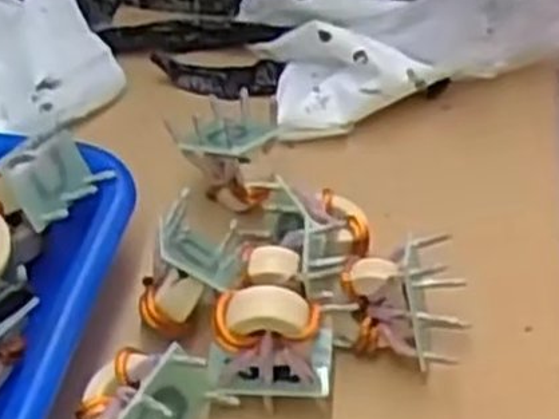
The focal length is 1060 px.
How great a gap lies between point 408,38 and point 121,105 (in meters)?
0.122

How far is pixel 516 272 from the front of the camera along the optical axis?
1.266ft

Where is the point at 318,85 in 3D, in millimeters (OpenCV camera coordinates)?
(16, -51, 440)

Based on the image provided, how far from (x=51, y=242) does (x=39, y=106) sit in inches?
3.23

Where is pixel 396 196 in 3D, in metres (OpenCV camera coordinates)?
(0.046, -0.005, 0.414)

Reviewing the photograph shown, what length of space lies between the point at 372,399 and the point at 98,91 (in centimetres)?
18.4

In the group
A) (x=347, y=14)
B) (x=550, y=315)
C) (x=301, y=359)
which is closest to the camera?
(x=301, y=359)

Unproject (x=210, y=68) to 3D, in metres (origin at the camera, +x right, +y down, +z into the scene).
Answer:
(-0.030, -0.061, 0.467)

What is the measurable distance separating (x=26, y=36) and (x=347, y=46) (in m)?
0.134

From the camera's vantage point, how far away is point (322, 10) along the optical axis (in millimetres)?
467

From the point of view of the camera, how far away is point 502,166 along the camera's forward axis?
43.6 cm

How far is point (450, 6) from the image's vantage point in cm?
43.1

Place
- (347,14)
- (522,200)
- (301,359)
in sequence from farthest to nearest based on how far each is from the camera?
1. (347,14)
2. (522,200)
3. (301,359)

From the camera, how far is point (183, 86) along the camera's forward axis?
463mm

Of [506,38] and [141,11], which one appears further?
[141,11]

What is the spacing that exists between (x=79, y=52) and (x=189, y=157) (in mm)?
80

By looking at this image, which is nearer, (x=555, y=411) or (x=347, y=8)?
(x=555, y=411)

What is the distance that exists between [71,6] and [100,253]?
0.148 metres

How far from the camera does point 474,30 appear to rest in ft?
1.431

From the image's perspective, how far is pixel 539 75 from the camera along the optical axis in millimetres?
463

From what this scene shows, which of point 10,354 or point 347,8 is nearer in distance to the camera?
point 10,354

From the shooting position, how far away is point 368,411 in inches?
13.32

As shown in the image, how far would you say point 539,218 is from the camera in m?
0.411
